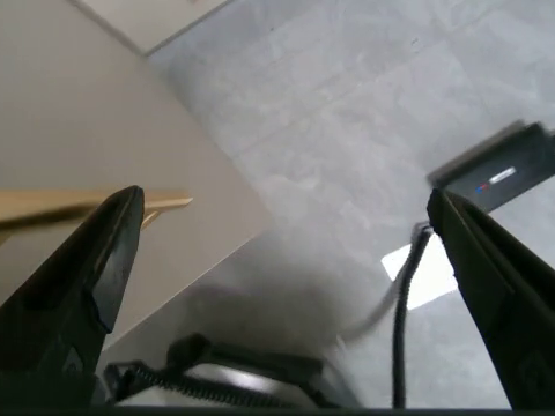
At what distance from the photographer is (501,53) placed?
2.330ft

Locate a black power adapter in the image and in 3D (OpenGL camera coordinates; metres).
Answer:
[500,171], at (0.392, 0.065, -0.679)

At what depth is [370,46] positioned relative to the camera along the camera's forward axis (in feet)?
2.38

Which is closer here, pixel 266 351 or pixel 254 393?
pixel 254 393

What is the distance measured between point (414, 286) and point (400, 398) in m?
0.21

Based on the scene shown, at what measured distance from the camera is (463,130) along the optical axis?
0.73 m

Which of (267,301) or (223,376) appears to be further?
(267,301)

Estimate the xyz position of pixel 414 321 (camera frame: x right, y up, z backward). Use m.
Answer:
(0.277, -0.232, -0.778)

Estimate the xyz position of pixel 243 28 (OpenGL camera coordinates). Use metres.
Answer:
(-0.070, 0.361, -0.747)

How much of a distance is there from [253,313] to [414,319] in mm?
330

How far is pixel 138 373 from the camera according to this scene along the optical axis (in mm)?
577

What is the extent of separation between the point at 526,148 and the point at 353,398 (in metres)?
0.60

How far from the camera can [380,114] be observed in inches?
29.14

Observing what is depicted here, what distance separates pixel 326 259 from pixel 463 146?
1.119ft

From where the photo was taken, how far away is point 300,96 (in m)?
0.75

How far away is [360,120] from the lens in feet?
2.44

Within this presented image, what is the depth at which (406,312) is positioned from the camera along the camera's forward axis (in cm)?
77.6
